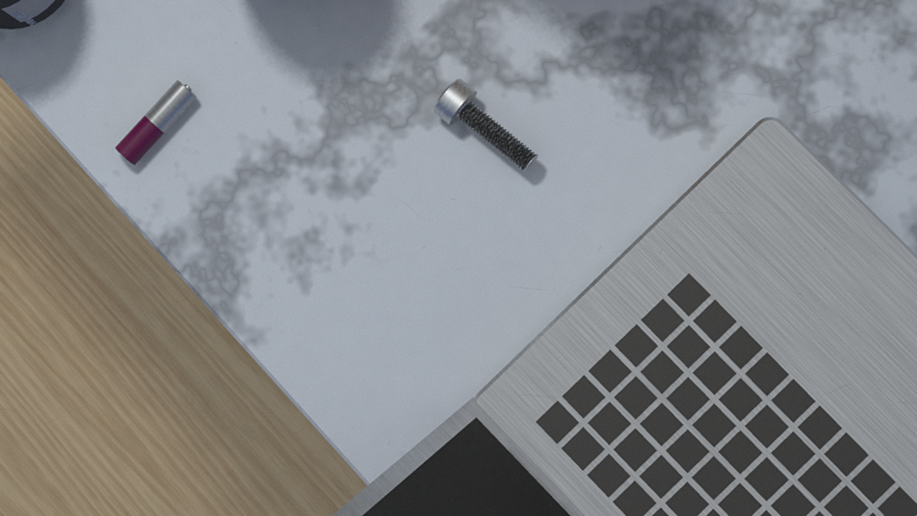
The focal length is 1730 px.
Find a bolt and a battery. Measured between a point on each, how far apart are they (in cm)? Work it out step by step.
Bolt: pixel (481, 122), depth ≈ 91.2 cm
Battery: pixel (155, 122), depth ≈ 92.6 cm
Offset across the image ≈ 17.4 cm
Depth offset = 92.6 - 91.2 = 1.4 cm
Total distance = √(offset across the image² + depth offset²) = √(17.4² + 1.4²) = 17.5 cm
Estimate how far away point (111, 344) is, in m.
1.66
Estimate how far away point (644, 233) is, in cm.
90.5
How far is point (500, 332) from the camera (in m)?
0.92
